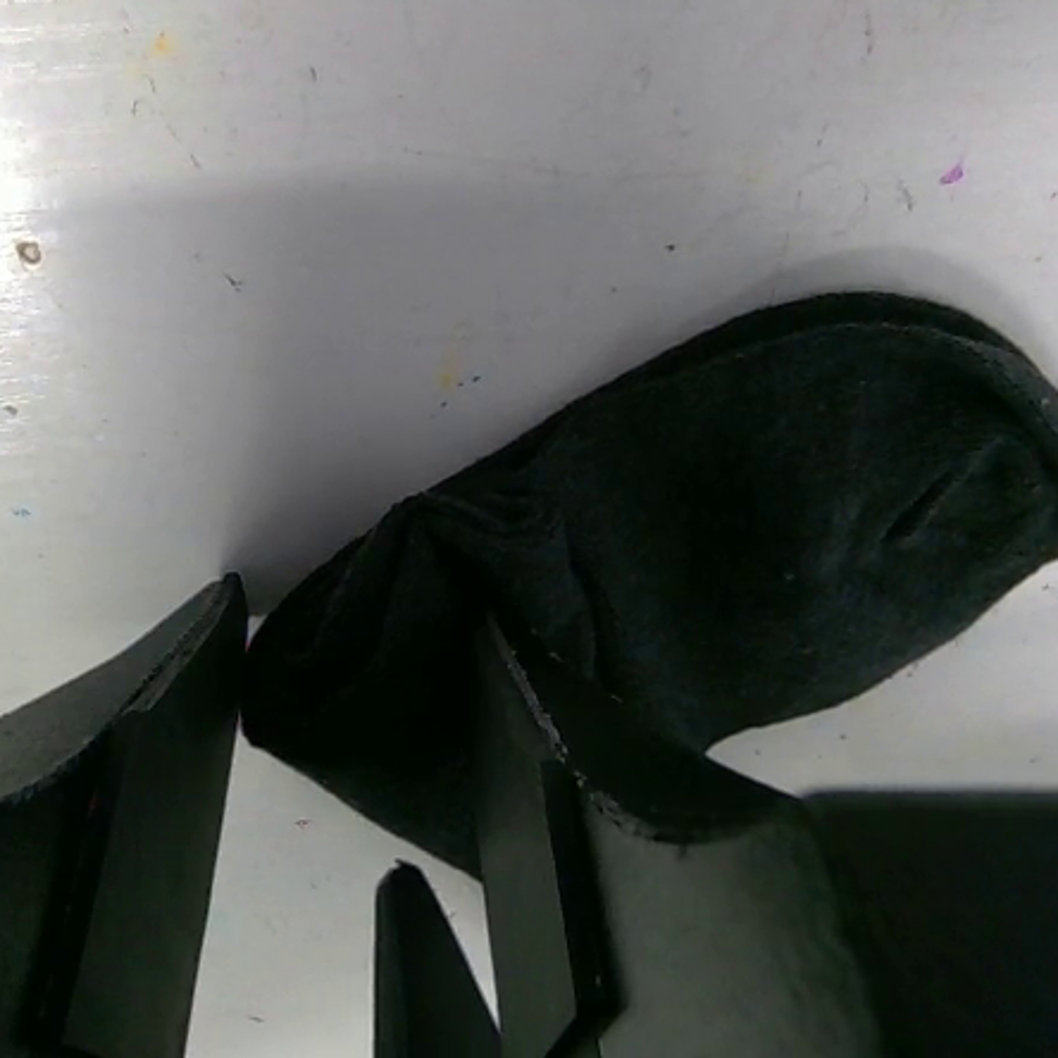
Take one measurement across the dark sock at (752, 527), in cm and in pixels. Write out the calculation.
True size ≈ 13.0 cm
Endpoints: (309, 772), (1037, 371)
Size in the image = √((1037 - 309)² + (772 - 371)²) = 831 px
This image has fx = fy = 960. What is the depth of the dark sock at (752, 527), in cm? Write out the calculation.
Distance from the camera = focal length × true size / size in the image = 960 × 13.0 / 831 = 15.0 cm
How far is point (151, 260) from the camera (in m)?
0.119
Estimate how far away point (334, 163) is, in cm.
11.5
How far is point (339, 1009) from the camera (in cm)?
24.3
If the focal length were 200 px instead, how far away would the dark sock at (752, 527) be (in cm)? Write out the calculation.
Distance from the camera = focal length × true size / size in the image = 200 × 13.0 / 831 = 3.1 cm
